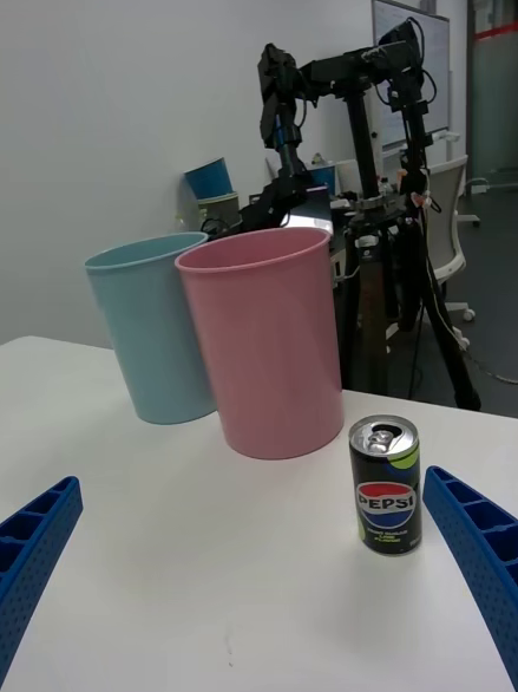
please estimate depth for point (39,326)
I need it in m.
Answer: 1.639 metres
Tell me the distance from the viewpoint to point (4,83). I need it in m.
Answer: 1.470 metres
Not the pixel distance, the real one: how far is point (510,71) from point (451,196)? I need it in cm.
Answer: 491.0 centimetres
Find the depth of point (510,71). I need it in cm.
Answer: 580.4 centimetres
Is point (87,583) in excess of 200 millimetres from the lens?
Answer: yes
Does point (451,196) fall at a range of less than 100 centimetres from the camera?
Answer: no
